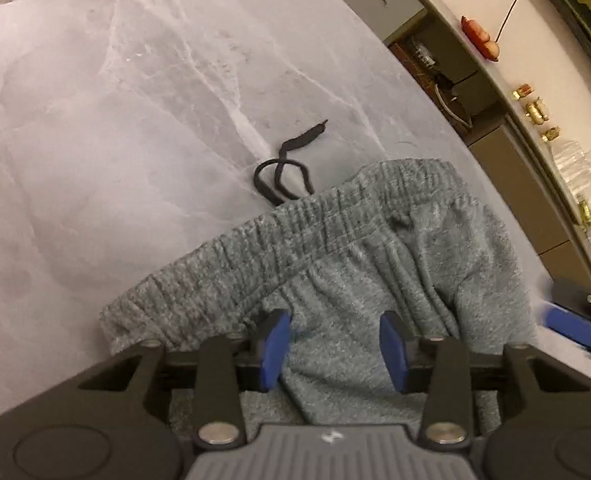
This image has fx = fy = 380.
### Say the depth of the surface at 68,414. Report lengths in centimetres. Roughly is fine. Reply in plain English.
The distance between the camera and the surface at 68,414 comes out to 6 cm.

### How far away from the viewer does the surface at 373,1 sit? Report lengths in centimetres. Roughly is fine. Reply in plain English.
Along the camera's viewing axis, the surface at 373,1 is 120 cm out.

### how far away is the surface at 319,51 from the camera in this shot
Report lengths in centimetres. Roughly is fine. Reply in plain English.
The distance from the camera to the surface at 319,51 is 31 cm.

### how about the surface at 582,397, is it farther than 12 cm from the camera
no

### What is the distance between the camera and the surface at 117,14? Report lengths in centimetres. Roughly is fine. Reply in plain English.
The distance from the camera to the surface at 117,14 is 18 cm.

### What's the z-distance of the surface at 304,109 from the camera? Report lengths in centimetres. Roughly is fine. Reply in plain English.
From the viewpoint of this photo, the surface at 304,109 is 26 cm away.

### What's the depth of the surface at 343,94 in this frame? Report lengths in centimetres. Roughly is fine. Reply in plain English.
In camera coordinates, the surface at 343,94 has a depth of 30 cm.

